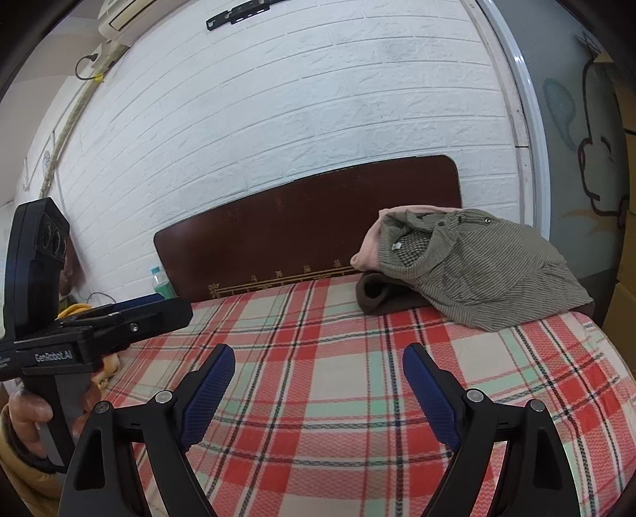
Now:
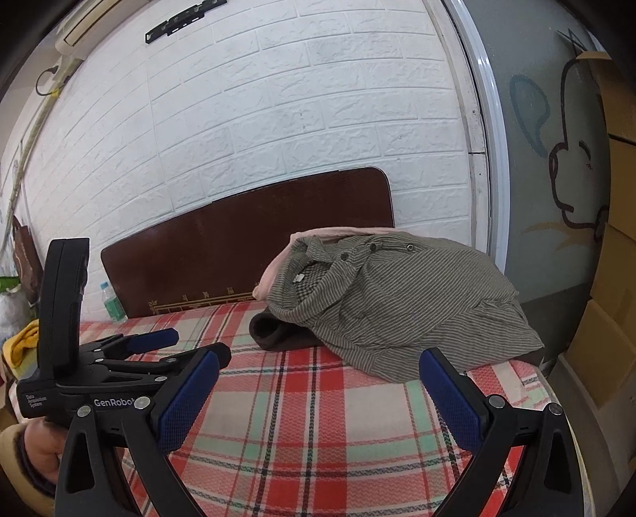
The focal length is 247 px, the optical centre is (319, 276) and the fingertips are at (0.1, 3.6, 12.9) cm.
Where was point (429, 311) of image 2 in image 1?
[511, 270]
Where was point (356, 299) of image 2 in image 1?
[454, 260]
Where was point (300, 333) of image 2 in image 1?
[402, 295]
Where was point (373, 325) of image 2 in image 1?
[468, 283]
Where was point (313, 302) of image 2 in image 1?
[425, 259]
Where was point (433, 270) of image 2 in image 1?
[509, 238]
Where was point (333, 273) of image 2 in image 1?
[437, 236]
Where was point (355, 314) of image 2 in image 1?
[455, 273]
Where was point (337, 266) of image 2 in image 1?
[439, 232]
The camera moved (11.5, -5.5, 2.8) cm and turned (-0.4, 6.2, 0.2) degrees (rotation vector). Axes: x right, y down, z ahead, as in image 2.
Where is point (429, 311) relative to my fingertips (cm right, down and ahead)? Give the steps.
Same point in image 1: (511, 270)
Lens distortion: too large to triangulate
Depth: about 28.5 cm
Right of the camera: about 13.8 cm
Down from the camera: about 4.4 cm
Offset = (right, down, depth) - fingertips = (13.8, 4.4, 28.5) - (0.1, 3.6, 12.9) = (13.7, 0.8, 15.6) cm
Between the fingers? no
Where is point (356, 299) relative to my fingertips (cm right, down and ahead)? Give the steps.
Same point in image 1: (454, 260)
Lens distortion: too large to triangulate
Depth: about 32.2 cm
Right of the camera = (x - centre x) * depth / focal length = (356 - 319) * 32.2 / 247 = 4.8 cm
Down from the camera = (y - centre y) * depth / focal length = (299 - 276) * 32.2 / 247 = 3.0 cm
Offset = (right, down, depth) - fingertips = (4.8, 3.0, 32.2) - (0.1, 3.6, 12.9) = (4.7, -0.6, 19.3) cm
Between the fingers? no
